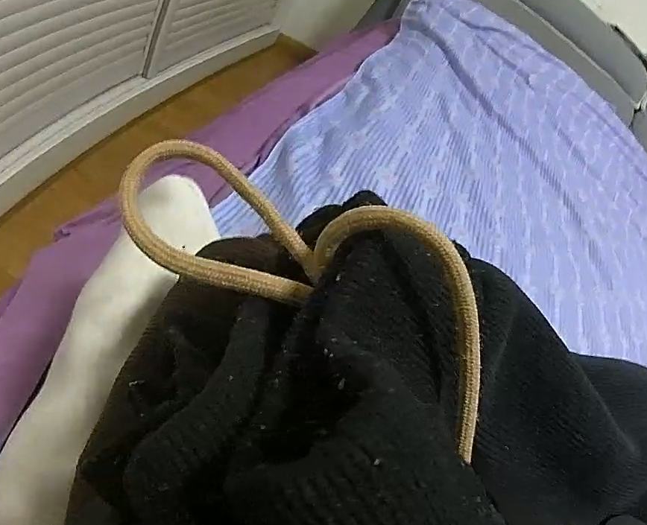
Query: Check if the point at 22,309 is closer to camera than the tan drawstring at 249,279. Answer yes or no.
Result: No
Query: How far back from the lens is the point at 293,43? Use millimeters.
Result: Approx. 1907 mm
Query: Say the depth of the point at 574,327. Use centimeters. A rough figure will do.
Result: Approx. 49 cm
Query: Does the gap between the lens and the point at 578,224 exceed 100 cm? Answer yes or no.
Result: No
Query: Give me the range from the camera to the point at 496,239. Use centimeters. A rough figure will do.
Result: Approx. 52 cm
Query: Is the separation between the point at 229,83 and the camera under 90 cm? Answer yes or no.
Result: No
